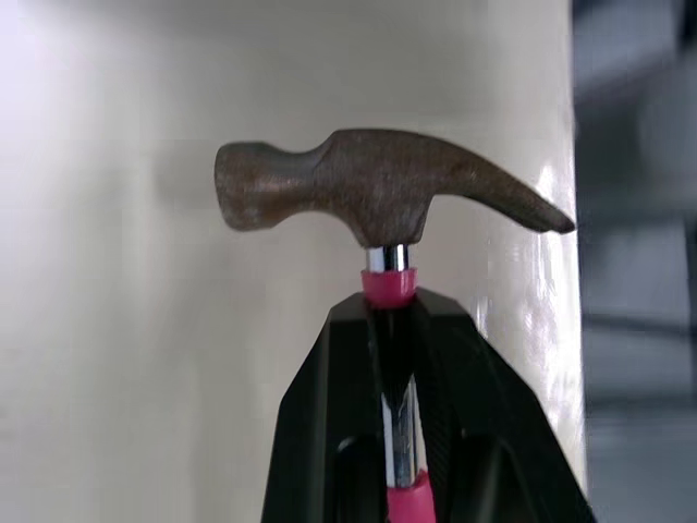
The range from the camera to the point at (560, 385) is 138 mm.
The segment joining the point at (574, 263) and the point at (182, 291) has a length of 124 mm.
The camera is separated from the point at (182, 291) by 128 mm.
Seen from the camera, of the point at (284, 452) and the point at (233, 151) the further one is the point at (233, 151).
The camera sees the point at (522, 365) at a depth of 136 mm.
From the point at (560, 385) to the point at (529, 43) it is 112 mm.
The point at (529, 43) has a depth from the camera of 139 mm.
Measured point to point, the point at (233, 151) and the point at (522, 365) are 108 mm apart.
